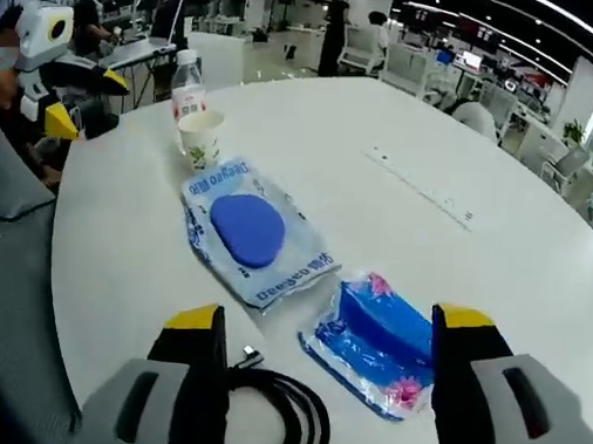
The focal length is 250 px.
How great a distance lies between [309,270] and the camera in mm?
247

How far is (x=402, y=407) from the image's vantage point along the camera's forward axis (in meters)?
0.163

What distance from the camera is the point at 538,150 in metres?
1.528

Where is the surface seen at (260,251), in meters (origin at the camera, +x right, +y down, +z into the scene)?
(-0.039, 0.032, 0.267)

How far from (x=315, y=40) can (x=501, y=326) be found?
4.717m

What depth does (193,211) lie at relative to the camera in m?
0.296

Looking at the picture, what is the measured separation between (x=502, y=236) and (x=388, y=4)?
233.05 inches

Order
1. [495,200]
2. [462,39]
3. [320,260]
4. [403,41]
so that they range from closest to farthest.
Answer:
[320,260] < [495,200] < [462,39] < [403,41]

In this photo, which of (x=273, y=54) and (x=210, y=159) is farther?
(x=273, y=54)

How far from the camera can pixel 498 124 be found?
1.924m

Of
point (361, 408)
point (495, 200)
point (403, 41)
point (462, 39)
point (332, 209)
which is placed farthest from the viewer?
point (403, 41)

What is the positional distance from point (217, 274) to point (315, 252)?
0.364 ft

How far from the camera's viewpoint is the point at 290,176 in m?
0.381

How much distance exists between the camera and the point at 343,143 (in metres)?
0.474

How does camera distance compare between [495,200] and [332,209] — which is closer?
[332,209]

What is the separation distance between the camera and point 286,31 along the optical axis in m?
4.091

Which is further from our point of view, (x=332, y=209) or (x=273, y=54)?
(x=273, y=54)

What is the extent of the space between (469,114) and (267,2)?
5064 millimetres

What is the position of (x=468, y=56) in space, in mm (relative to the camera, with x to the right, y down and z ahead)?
(1968, -1941, 1896)

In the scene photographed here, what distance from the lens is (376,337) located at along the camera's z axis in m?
0.199

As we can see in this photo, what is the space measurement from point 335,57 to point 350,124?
3041mm

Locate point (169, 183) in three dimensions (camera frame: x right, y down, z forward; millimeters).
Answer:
(-197, -55, 341)

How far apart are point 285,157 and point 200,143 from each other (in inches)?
6.05
